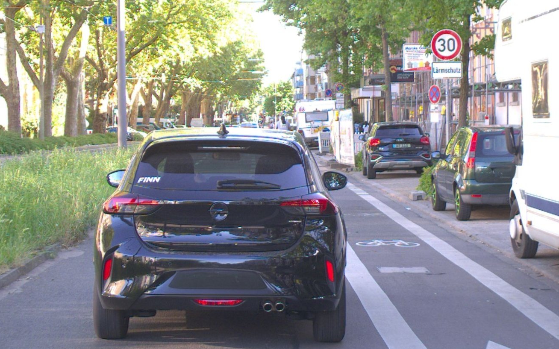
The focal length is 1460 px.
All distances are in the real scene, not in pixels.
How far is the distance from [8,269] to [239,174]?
15.3 feet

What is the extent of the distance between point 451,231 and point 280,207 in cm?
1262

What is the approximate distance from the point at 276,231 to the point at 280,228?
0.04 metres

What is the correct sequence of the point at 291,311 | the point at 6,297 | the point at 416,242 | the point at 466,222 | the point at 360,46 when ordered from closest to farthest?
the point at 291,311 → the point at 6,297 → the point at 416,242 → the point at 466,222 → the point at 360,46

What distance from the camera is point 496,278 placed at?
15.3 meters

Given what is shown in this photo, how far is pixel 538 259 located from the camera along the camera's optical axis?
52.7ft

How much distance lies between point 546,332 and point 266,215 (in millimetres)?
3338

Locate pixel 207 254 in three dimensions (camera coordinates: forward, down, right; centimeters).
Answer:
(899, 49, -44)

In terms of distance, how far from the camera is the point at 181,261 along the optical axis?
29.7 ft

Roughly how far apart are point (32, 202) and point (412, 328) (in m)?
7.69

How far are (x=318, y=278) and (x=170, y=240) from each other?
94 cm

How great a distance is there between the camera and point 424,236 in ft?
66.1

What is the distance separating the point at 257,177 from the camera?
372 inches

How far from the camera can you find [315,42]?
2659 inches

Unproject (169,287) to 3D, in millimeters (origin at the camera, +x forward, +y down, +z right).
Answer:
(8941, 683, -668)

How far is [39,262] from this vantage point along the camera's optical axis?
14.5 metres

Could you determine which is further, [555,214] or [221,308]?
[555,214]

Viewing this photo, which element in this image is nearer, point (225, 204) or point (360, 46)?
point (225, 204)

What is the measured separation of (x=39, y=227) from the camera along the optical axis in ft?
52.1

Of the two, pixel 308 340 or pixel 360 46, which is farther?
pixel 360 46

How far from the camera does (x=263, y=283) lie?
899cm

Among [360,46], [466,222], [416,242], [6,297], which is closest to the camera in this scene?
[6,297]

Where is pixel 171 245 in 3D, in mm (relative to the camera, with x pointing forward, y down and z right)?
(8995, 435, -665)
